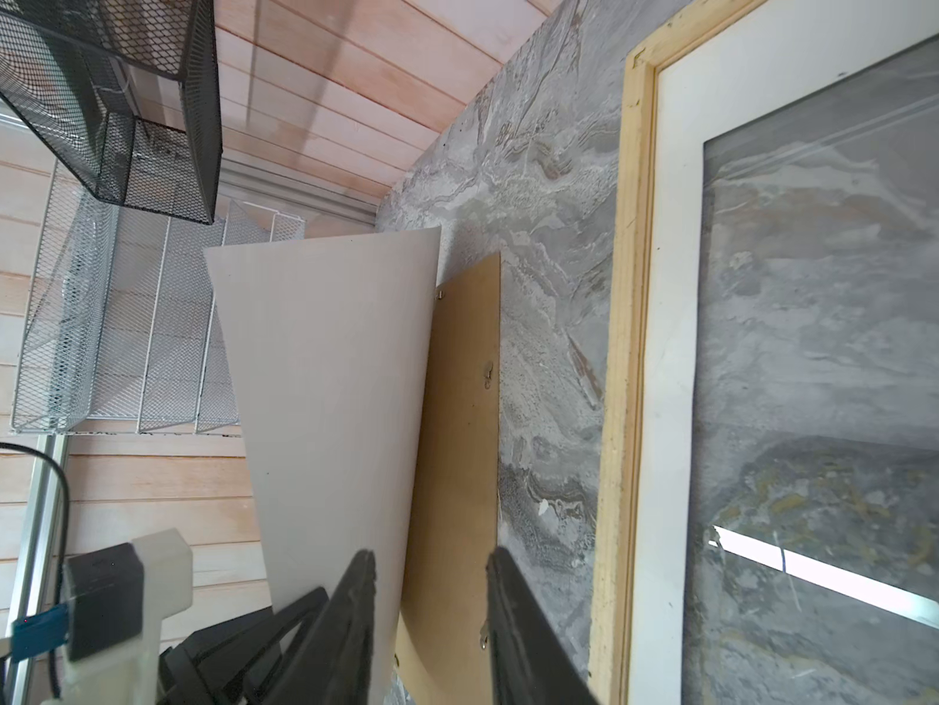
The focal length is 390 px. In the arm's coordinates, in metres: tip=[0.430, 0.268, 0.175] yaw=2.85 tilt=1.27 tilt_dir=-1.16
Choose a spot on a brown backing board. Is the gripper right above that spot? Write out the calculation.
Brown backing board: at (442, 659)
Spot straight below the gripper: (771, 538)
Error right in the image ≈ -0.285 m
Error up in the image ≈ -0.114 m
Image right, in the arm's axes = (cos(yaw), sin(yaw)) = (cos(2.85), sin(2.85)) = (-0.958, 0.287)
Image up, in the arm's axes = (-sin(yaw), cos(yaw)) = (-0.287, -0.958)
Move = error right × image right + error up × image up = -0.285 × (-0.958, 0.287) + (-0.114) × (-0.287, -0.958) = (0.306, 0.027) m
Target = tip + move = (0.430, 0.268) + (0.306, 0.027) = (0.736, 0.295) m
Distance to move = √(0.306² + 0.027²) = 0.307 m
Lined up (within 0.02 m)? 0.307 ≥ 0.02, so no
